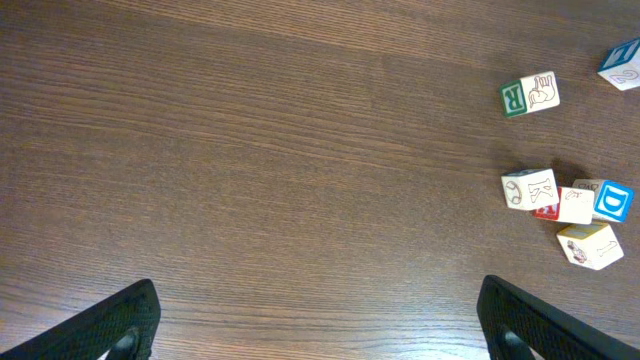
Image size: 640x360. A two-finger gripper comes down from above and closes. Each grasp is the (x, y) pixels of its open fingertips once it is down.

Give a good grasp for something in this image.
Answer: [[517, 69], [536, 124]]

